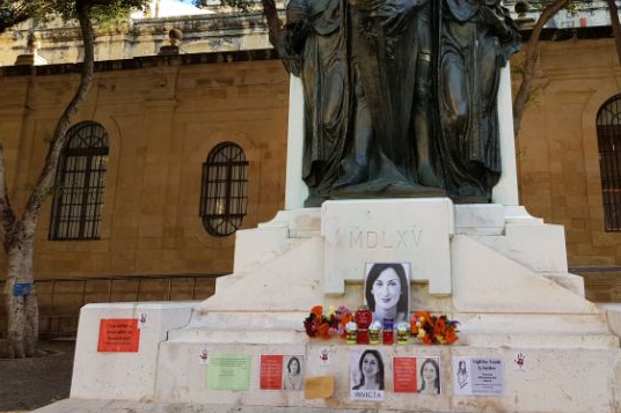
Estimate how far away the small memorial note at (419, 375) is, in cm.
336.9
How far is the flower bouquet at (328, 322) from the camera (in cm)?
365.0
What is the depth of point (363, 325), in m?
3.598
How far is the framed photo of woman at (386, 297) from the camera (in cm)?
382.0
